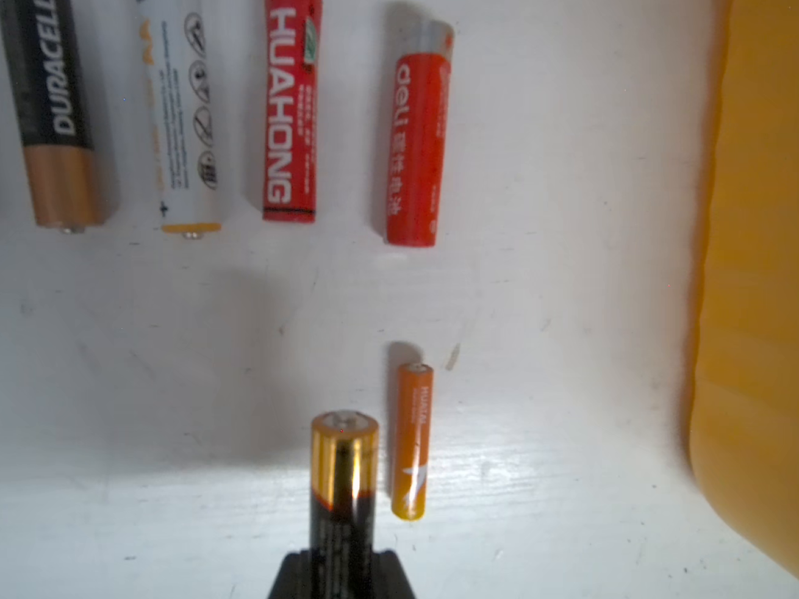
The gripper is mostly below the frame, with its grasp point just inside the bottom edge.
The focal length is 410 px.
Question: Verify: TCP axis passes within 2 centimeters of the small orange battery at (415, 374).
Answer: no

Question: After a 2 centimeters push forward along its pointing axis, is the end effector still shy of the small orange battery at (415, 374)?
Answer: yes

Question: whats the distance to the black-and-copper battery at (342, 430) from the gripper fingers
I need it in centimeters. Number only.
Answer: 3.7

